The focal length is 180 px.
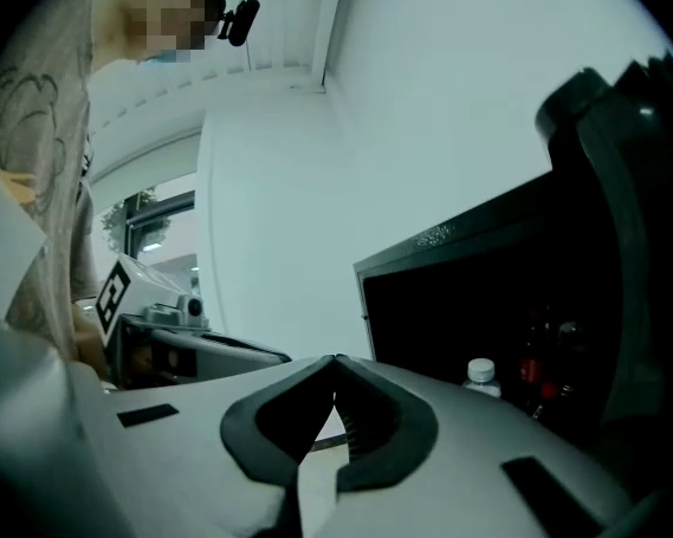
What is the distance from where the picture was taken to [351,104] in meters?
0.84

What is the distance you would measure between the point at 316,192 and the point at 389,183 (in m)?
0.43

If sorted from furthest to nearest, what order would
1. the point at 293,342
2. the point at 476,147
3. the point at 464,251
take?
the point at 293,342, the point at 476,147, the point at 464,251

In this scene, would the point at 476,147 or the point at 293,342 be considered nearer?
the point at 476,147

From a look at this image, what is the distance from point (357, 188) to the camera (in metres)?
0.98

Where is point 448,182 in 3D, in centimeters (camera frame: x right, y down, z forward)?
(34.8, -26.6, 46.5)

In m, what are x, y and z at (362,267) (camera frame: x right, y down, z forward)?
(0.049, -0.002, 0.335)

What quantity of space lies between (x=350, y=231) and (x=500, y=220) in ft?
2.97

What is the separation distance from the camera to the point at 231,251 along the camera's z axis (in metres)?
0.88

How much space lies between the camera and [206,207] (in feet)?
2.90

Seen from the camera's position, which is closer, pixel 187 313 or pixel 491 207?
pixel 491 207

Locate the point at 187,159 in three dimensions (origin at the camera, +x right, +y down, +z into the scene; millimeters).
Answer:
(-1179, -856, 1022)

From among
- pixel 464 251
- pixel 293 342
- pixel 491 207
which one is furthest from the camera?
pixel 293 342

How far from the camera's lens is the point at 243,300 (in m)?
0.87

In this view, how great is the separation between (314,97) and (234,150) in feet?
2.49

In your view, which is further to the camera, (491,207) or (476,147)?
(476,147)

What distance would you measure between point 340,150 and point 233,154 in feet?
2.28

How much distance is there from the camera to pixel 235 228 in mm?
898

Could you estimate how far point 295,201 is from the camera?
37.52 inches

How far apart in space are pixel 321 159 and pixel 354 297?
2.816 feet

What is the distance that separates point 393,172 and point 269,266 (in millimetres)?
758

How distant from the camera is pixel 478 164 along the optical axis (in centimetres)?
35.3

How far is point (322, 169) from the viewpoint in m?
0.99
